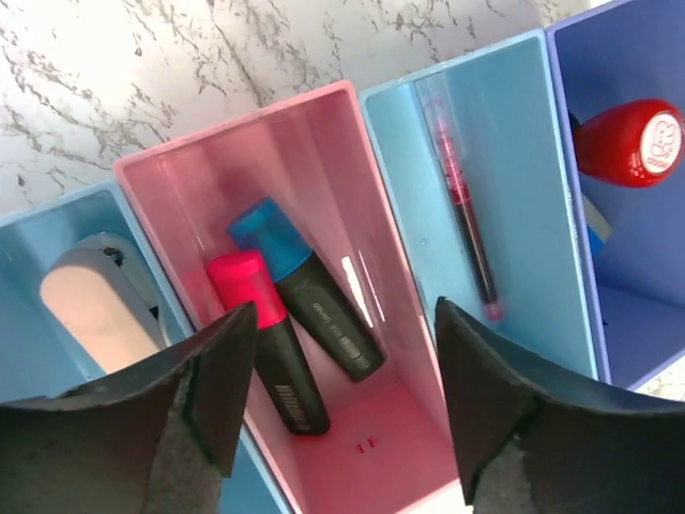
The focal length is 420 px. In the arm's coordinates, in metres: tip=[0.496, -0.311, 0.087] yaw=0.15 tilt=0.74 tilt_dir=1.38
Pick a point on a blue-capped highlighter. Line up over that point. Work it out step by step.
Blue-capped highlighter: at (313, 297)
Going straight down, the gripper lands at: (314, 280)
Offset right in the image ≈ -0.001 m
Offset up in the image ≈ -0.008 m
Image right, in the arm's axes = (cos(yaw), sin(yaw)) = (cos(0.15), sin(0.15)) = (0.989, 0.149)
Image up, in the arm's axes = (-sin(yaw), cos(yaw)) = (-0.149, 0.989)
Move = offset right × image right + offset up × image up = -0.001 × (0.989, 0.149) + (-0.008) × (-0.149, 0.989) = (0.000, -0.008) m
New position = tip + move = (0.496, -0.311) + (0.000, -0.008) = (0.496, -0.319) m
Distance to move = √(0.000² + (-0.008)²) = 0.008 m
Lined up to begin with (within 0.02 m)? 0.008 < 0.02, so yes
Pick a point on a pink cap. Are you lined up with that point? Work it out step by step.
Pink cap: at (239, 275)
Going straight down, the gripper lands at: (314, 280)
Offset right in the image ≈ -0.034 m
Offset up in the image ≈ 0.007 m
Image right, in the arm's axes = (cos(yaw), sin(yaw)) = (cos(0.15), sin(0.15)) = (0.989, 0.149)
Image up, in the arm's axes = (-sin(yaw), cos(yaw)) = (-0.149, 0.989)
Move = offset right × image right + offset up × image up = -0.034 × (0.989, 0.149) + 0.007 × (-0.149, 0.989) = (-0.035, 0.002) m
New position = tip + move = (0.496, -0.311) + (-0.035, 0.002) = (0.461, -0.309) m
Distance to move = √((-0.035)² + 0.002²) = 0.035 m
Lined up (within 0.02 m)? 0.035 ≥ 0.02, so no
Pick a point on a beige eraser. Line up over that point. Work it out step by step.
Beige eraser: at (87, 291)
Going straight down, the gripper lands at: (314, 280)
Offset right in the image ≈ -0.087 m
Offset up in the image ≈ 0.008 m (as if seen from straight overhead; perspective puts the point's pixel below the landing spot)
Image right, in the arm's axes = (cos(yaw), sin(yaw)) = (cos(0.15), sin(0.15)) = (0.989, 0.149)
Image up, in the arm's axes = (-sin(yaw), cos(yaw)) = (-0.149, 0.989)
Move = offset right × image right + offset up × image up = -0.087 × (0.989, 0.149) + 0.008 × (-0.149, 0.989) = (-0.087, -0.005) m
New position = tip + move = (0.496, -0.311) + (-0.087, -0.005) = (0.409, -0.316) m
Distance to move = √((-0.087)² + (-0.005)²) = 0.087 m
Lined up to begin with (within 0.02 m)? 0.087 ≥ 0.02, so no
